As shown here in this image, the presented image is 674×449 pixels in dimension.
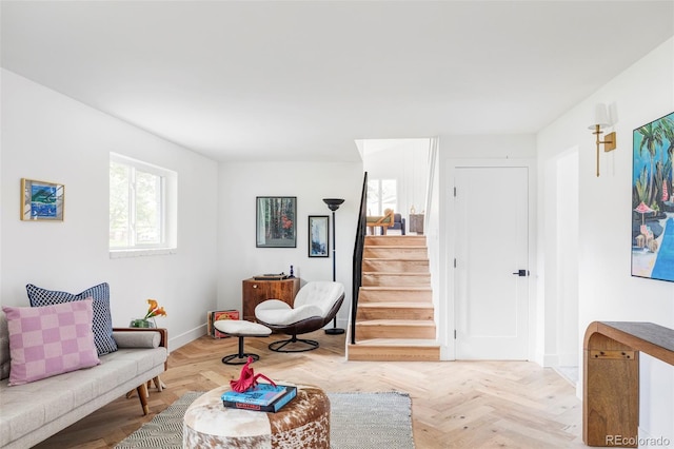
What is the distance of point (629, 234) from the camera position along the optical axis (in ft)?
10.4

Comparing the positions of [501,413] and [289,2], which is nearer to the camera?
[289,2]

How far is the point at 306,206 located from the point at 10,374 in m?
4.59

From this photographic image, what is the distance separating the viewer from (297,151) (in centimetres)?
620

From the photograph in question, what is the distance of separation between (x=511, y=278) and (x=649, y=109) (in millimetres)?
2562

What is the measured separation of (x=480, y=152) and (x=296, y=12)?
11.0 feet

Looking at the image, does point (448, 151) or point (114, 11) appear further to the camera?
point (448, 151)

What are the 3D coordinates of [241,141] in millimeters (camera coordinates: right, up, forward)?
(-1069, 928, 5539)

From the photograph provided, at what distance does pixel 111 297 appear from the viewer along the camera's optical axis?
173 inches

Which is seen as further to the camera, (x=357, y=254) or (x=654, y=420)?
(x=357, y=254)

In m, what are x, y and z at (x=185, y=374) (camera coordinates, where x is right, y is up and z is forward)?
(-1.42, -1.41, 4.63)

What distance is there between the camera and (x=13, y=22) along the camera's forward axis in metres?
2.49

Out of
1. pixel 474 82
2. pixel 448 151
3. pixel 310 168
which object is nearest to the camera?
pixel 474 82

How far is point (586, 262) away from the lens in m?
3.83

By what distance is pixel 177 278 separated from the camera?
5.73 metres

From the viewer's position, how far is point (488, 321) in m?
5.18

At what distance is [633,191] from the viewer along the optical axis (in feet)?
10.1

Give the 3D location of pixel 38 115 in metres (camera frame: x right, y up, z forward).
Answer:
(-2.10, 0.77, 3.47)

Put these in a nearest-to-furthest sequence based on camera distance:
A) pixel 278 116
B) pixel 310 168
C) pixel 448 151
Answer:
pixel 278 116, pixel 448 151, pixel 310 168

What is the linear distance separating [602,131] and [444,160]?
189cm

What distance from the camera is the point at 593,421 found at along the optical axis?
3043 millimetres

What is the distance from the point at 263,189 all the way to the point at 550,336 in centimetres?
418

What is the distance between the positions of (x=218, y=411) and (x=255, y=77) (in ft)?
6.93
